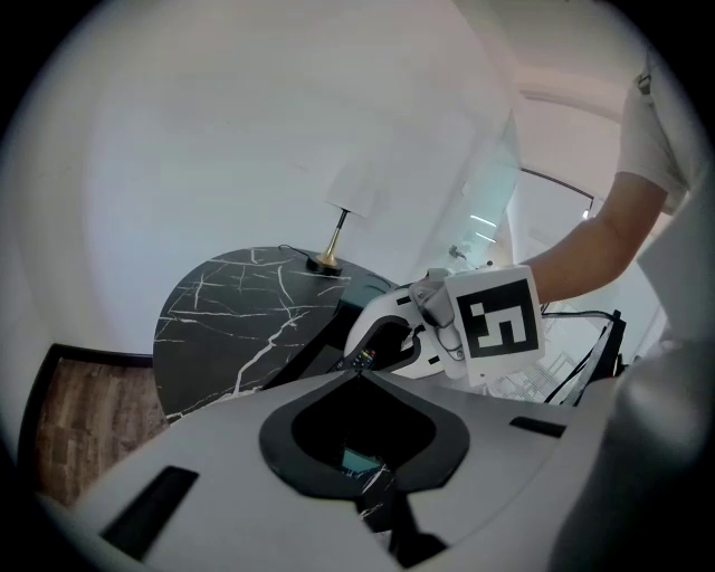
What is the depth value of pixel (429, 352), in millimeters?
157 millimeters.
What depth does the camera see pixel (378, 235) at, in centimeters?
83.5 centimeters.
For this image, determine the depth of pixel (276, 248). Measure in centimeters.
56.7 centimeters.
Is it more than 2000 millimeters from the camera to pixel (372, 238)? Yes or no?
No.
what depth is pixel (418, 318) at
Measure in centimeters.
16.0 centimeters.
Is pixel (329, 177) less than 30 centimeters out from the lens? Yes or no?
No.
